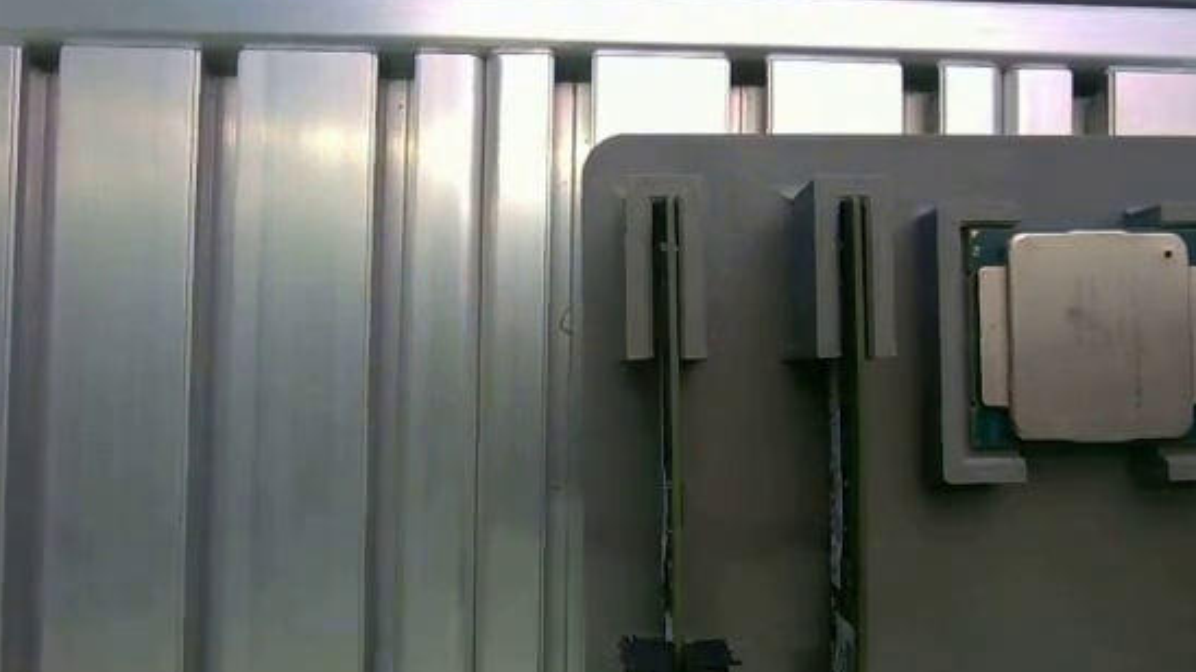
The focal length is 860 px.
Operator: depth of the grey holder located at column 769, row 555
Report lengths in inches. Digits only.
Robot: 7.2
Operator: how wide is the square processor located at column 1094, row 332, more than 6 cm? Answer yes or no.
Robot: No.
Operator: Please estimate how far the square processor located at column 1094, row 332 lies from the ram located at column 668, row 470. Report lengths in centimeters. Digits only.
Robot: 9.1
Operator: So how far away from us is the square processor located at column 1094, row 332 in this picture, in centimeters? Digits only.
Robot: 17.3
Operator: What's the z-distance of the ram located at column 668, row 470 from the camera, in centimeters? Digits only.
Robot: 17.3
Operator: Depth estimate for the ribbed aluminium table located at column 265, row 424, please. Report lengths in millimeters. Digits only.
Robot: 191
